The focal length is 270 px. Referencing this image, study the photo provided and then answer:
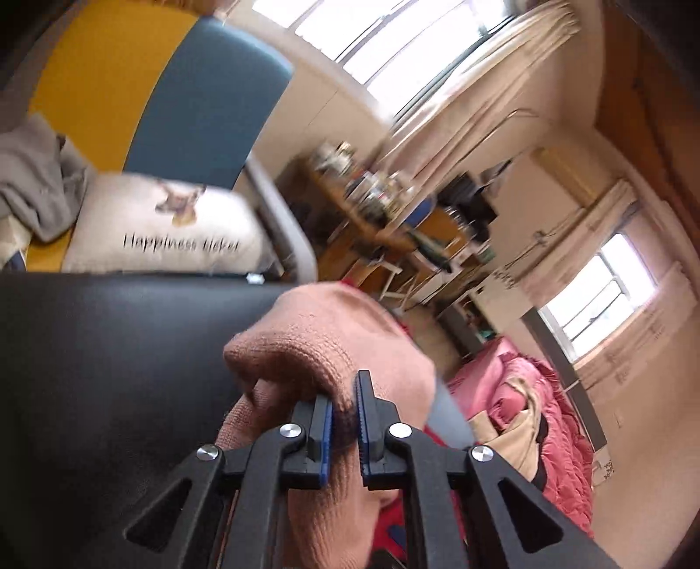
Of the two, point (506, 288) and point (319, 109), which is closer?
point (319, 109)

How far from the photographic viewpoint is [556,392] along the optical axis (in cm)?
176.5

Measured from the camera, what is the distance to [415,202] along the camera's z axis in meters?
1.410

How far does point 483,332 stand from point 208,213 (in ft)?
7.971

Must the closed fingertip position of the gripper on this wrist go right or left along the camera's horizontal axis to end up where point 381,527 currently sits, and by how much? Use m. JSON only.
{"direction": "right", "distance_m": 0.047}

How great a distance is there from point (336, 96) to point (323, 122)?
141 millimetres

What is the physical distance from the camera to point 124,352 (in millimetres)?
217

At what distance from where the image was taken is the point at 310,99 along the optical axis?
89.2 centimetres

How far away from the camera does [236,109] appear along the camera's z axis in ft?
1.875

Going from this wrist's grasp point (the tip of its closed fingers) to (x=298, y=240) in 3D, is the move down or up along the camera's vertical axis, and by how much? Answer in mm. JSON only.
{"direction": "up", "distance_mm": 191}

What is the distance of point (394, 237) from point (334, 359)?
114.9cm

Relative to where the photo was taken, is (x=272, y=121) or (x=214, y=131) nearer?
(x=214, y=131)

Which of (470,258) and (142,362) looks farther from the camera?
(470,258)

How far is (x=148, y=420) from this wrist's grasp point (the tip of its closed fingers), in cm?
22.1

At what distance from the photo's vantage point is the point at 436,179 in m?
1.334

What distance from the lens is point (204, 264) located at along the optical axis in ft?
1.784

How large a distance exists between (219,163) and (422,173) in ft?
3.449

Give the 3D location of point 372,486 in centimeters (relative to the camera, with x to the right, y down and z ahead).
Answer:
(0.8, 5.3, 6.6)

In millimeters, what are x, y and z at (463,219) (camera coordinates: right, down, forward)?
(983, -697, 1995)

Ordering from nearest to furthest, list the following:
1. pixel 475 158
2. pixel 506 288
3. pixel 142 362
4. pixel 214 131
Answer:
pixel 142 362 → pixel 214 131 → pixel 475 158 → pixel 506 288

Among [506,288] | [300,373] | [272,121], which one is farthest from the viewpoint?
[506,288]

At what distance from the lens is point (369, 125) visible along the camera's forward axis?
116.1cm

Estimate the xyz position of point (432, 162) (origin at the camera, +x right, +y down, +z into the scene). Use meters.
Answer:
(0.472, -0.761, 1.248)

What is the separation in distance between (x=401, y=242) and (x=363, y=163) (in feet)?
1.762

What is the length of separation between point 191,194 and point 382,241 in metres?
0.743

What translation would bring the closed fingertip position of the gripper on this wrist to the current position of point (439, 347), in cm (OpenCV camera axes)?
(79.4, 32.7, 199.7)

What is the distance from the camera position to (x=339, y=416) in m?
0.098
